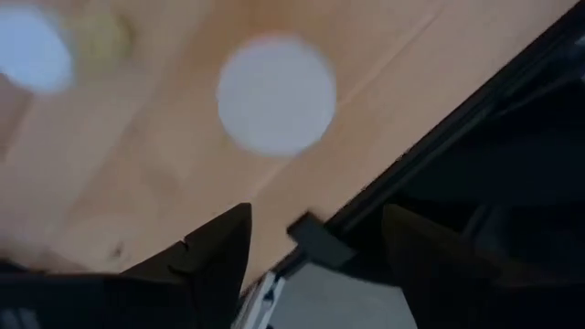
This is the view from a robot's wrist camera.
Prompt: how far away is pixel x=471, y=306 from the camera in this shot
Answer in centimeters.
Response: 6.1 cm

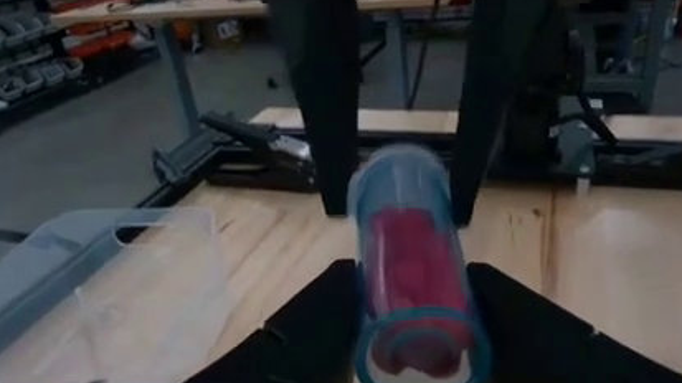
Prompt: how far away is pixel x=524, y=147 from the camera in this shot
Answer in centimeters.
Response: 52.7 cm

